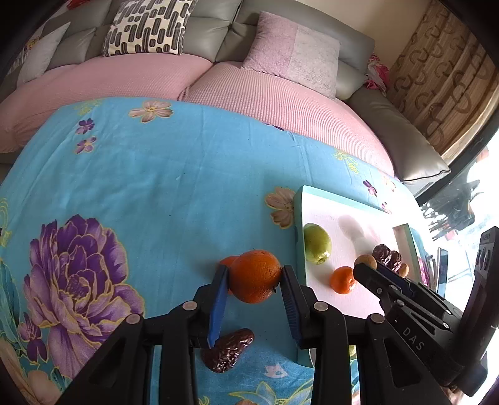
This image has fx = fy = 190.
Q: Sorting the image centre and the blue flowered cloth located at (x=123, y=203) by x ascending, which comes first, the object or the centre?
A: the object
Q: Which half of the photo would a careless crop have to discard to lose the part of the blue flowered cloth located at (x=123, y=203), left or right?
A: left
